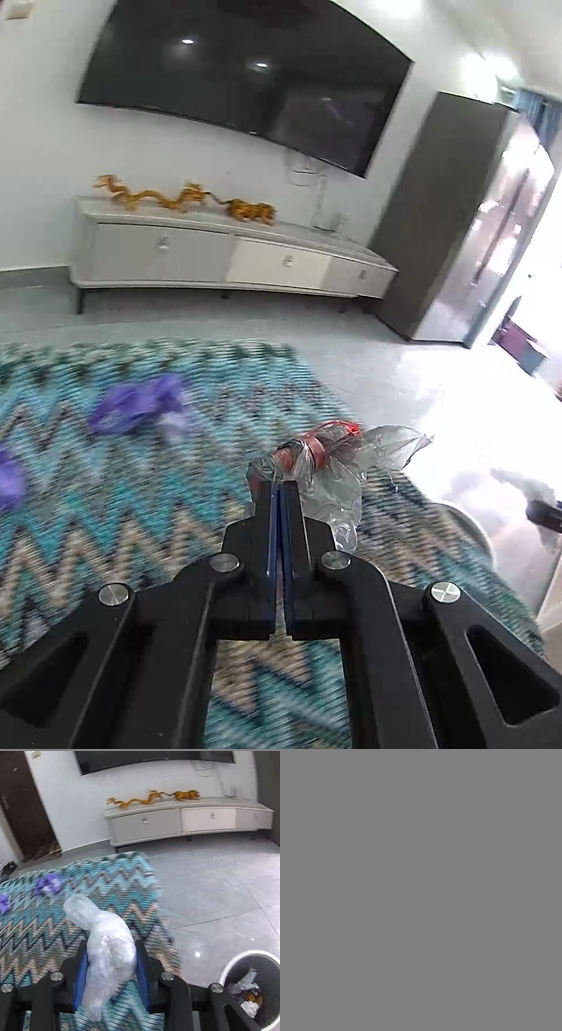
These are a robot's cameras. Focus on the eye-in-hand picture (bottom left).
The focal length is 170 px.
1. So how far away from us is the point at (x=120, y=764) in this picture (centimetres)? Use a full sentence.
The point at (x=120, y=764) is at a depth of 114.9 cm.
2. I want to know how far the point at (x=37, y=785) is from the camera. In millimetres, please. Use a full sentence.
Along the camera's viewing axis, the point at (x=37, y=785) is 1174 mm out.
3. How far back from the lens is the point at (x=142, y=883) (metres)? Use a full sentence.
The distance from the camera to the point at (x=142, y=883) is 0.337 m.
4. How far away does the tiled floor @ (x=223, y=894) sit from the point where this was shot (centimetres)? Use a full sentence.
Measured from the camera, the tiled floor @ (x=223, y=894) is 92.9 cm away.
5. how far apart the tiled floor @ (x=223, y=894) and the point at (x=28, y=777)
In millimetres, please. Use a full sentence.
The distance of the tiled floor @ (x=223, y=894) from the point at (x=28, y=777) is about 2557 mm.
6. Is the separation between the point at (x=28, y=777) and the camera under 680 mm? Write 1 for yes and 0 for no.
0
